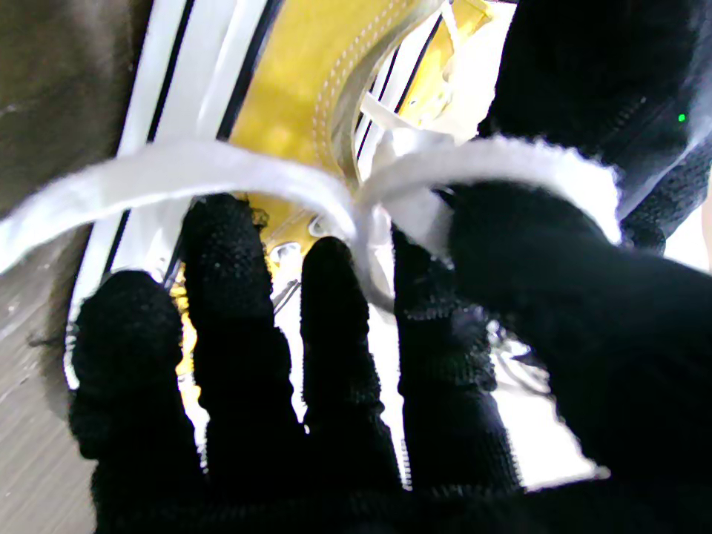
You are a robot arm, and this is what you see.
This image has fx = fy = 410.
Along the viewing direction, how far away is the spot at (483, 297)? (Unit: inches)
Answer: 3.1
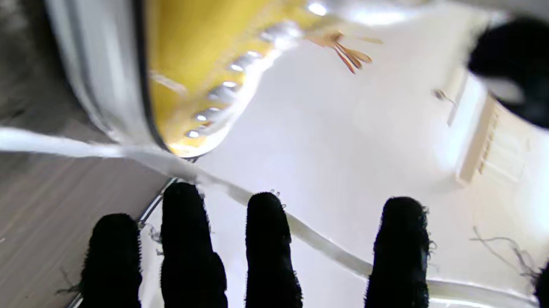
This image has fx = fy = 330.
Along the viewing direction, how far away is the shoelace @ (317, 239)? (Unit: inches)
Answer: 17.2
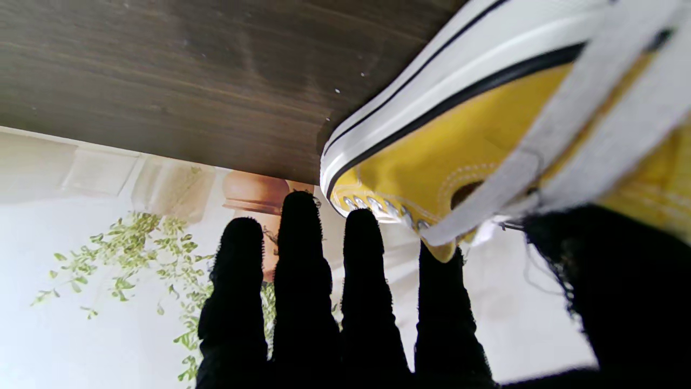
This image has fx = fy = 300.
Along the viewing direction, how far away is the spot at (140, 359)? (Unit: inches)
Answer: 10.0
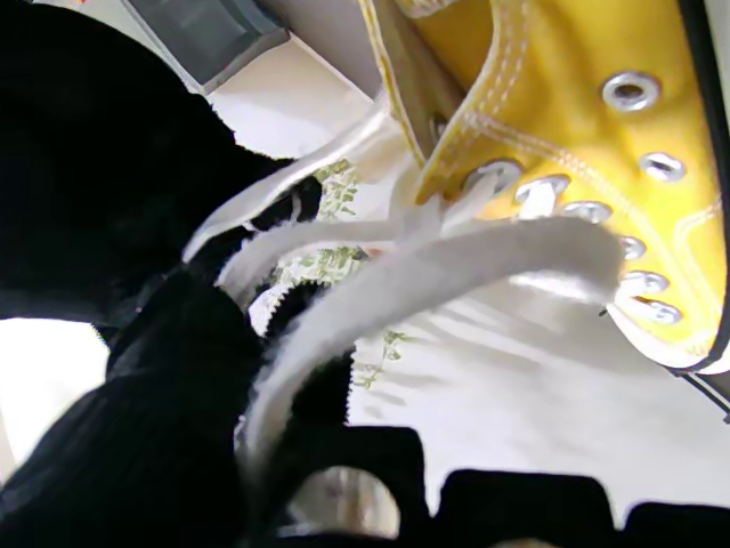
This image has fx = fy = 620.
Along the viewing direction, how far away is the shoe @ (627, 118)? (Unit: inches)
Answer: 4.4
